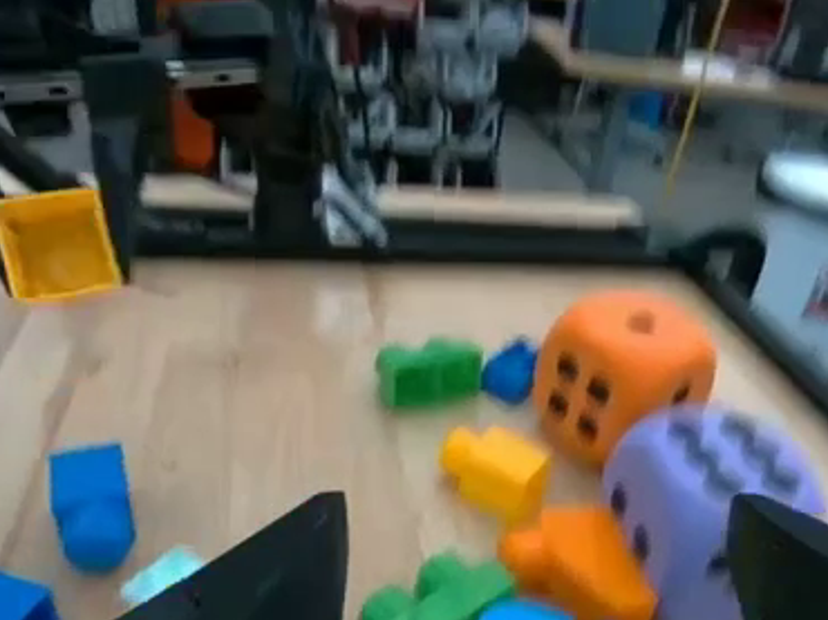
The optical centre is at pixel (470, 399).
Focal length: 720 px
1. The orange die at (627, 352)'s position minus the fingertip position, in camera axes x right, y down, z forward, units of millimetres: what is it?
74, -44, 285
